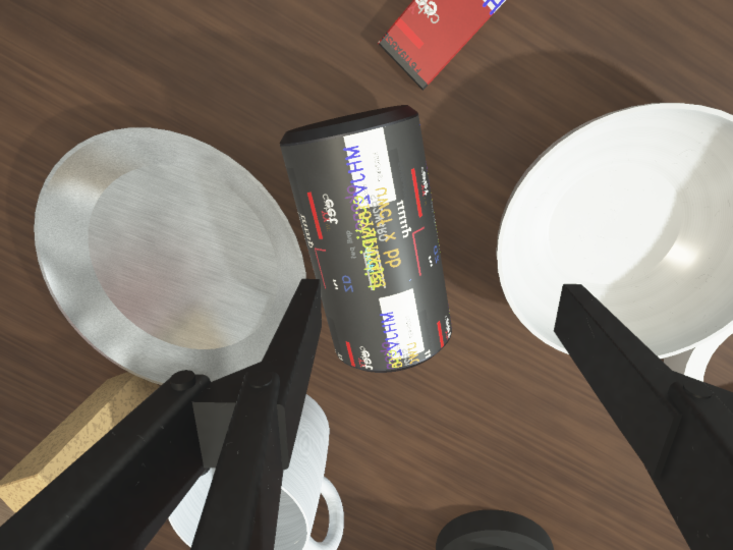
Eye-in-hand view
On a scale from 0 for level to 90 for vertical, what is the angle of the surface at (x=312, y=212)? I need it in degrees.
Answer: 37
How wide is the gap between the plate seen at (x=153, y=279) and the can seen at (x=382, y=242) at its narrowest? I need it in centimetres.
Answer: 1.3
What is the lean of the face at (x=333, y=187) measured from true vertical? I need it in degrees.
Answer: 80
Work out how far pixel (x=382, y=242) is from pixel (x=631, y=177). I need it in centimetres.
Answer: 13.8
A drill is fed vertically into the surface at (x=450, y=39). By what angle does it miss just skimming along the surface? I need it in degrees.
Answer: 90
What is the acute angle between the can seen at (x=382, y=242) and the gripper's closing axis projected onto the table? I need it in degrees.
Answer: 78
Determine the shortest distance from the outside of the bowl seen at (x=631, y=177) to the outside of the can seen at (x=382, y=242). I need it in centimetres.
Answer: 2.7
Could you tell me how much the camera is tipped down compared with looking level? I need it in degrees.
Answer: 65
